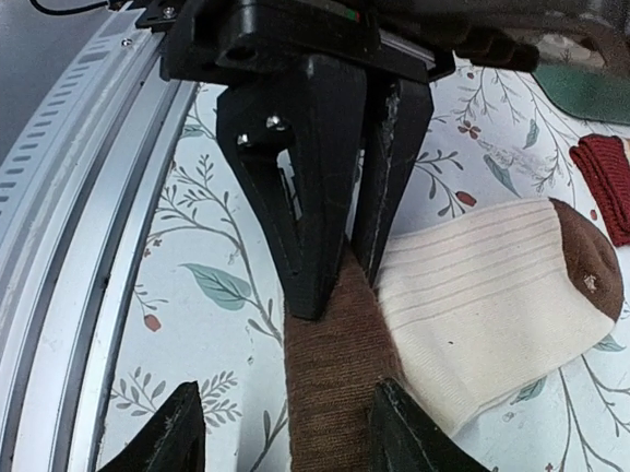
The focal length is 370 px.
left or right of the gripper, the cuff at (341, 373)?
right
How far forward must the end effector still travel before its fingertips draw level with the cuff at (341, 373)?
8 millimetres
